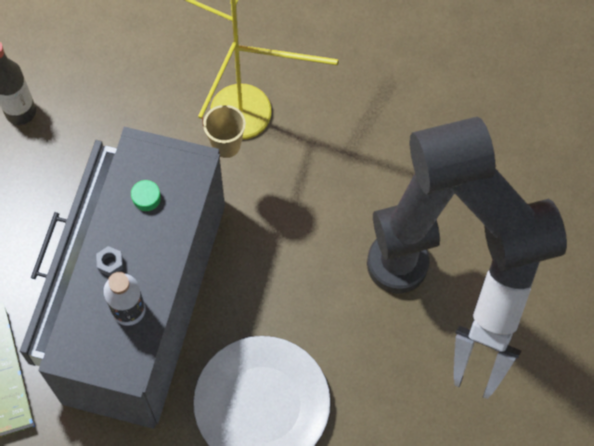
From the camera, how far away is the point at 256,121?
2.256 meters

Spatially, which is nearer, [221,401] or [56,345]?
[56,345]

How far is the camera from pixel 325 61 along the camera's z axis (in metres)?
1.993

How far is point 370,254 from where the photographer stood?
2.134 meters

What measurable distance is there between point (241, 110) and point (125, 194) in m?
0.368

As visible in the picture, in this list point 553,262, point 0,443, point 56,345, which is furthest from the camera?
point 553,262

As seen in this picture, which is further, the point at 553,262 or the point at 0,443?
the point at 553,262

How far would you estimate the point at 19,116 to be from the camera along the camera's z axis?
2233 millimetres

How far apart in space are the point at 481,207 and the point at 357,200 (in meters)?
0.609

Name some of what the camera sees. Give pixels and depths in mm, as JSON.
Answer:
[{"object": "cylinder", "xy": [146, 195], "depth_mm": 1955}, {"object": "cup", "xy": [225, 129], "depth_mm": 2071}]

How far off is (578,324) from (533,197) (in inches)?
9.88

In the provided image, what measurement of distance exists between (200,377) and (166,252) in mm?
248

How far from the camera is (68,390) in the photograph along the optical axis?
1.943 metres

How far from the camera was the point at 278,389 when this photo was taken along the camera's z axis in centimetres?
207.0

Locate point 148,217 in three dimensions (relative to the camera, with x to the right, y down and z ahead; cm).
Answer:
(-24.0, -0.8, 196.4)

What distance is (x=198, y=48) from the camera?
7.645ft

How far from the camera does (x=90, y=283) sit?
6.298 feet

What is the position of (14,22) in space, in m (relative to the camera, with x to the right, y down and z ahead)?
(-0.547, -0.387, 2.348)
